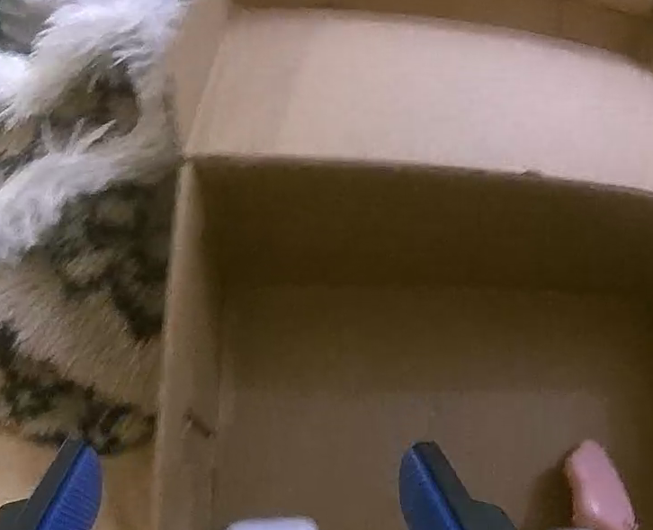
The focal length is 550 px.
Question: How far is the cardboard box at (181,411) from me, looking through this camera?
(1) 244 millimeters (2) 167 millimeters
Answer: (2)

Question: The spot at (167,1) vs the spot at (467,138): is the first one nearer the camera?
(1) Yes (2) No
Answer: (2)

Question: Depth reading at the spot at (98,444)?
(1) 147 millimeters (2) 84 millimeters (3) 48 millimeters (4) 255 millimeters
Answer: (4)

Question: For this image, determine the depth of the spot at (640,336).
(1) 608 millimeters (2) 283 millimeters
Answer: (2)

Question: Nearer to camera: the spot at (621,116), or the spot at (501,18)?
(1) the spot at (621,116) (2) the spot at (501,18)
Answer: (1)

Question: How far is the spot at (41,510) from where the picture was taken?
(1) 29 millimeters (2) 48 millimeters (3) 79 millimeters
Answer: (3)

